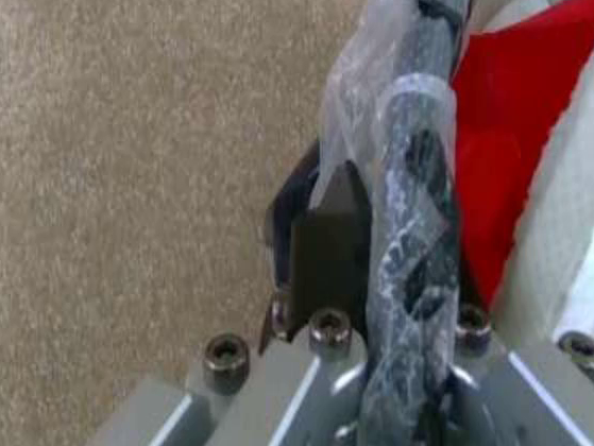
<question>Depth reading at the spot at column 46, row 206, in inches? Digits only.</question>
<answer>14.9</answer>
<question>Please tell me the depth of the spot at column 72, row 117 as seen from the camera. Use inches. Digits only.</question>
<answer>15.5</answer>
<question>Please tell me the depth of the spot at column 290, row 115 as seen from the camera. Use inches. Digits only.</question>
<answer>16.7</answer>
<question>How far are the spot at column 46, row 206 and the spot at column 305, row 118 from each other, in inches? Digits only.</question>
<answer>7.9</answer>
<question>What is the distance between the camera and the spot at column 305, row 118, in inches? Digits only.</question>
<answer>16.7</answer>
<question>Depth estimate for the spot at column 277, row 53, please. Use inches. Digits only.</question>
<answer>17.1</answer>
